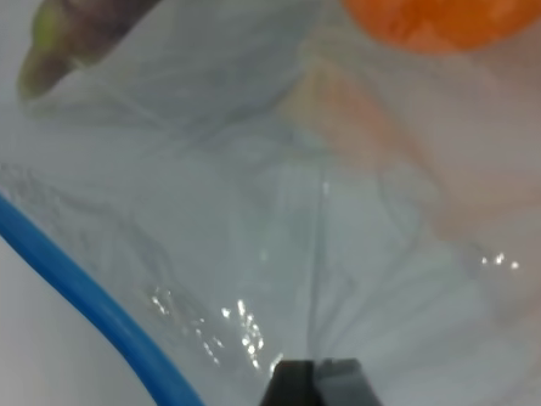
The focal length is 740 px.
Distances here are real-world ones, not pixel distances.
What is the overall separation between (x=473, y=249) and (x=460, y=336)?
2.4cm

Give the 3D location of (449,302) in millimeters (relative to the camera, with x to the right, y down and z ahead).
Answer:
(51, 28, 209)

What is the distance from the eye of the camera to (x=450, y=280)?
21.0 cm

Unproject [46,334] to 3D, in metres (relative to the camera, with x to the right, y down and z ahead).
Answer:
(-0.135, 0.080, 0.454)

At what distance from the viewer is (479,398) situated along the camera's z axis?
0.647 ft

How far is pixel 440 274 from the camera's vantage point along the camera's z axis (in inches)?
8.38

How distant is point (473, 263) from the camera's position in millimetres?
205

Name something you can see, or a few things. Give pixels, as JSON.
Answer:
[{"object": "blue strip", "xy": [86, 294]}]

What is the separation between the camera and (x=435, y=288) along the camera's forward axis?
213 millimetres

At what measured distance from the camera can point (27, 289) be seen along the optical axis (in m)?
0.48

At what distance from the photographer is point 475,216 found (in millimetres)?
206

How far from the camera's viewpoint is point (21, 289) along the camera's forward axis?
1.606 feet
